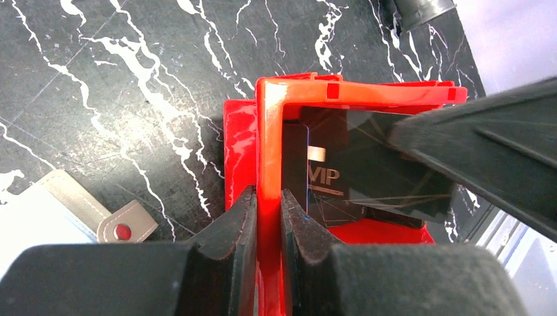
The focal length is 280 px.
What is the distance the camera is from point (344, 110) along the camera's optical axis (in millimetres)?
156

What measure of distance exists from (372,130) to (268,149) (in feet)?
0.22

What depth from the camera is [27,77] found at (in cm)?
15.6

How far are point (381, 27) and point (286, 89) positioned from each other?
0.24m

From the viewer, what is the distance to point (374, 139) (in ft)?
0.51

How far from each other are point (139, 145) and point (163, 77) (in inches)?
1.91

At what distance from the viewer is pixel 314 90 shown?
0.12 metres

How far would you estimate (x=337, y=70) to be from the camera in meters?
0.27

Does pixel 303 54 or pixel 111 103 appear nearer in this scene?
pixel 111 103

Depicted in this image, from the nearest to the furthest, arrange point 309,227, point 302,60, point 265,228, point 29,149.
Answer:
point 309,227 → point 265,228 → point 29,149 → point 302,60

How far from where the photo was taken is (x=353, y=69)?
275 mm

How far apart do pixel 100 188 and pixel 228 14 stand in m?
0.15

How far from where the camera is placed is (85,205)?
16.0 centimetres

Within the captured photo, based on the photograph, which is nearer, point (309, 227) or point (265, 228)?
point (309, 227)

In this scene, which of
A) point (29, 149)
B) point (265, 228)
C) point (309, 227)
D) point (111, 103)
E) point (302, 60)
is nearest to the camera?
point (309, 227)

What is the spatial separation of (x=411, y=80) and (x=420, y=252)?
0.33 meters

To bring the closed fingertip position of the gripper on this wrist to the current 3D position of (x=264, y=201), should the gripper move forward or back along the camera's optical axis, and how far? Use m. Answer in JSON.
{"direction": "back", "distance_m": 0.029}

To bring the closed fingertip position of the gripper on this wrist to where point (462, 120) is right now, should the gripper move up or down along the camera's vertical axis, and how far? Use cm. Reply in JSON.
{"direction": "up", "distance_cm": 3.5}

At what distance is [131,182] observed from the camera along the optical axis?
6.98 inches

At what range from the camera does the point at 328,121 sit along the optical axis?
160mm

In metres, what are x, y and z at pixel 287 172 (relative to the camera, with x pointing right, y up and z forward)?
(0.008, -0.006, 0.152)

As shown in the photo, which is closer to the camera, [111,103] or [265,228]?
[265,228]

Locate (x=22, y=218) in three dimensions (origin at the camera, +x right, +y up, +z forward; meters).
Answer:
(-0.135, -0.031, 0.151)

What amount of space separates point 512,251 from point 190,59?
0.49m

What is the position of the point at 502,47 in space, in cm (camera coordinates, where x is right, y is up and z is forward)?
(30.4, 15.0, 37.3)

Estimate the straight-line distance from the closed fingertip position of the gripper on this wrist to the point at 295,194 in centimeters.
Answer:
1.6

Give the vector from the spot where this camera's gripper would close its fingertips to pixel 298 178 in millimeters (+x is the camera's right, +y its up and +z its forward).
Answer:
(16, 8, 5)
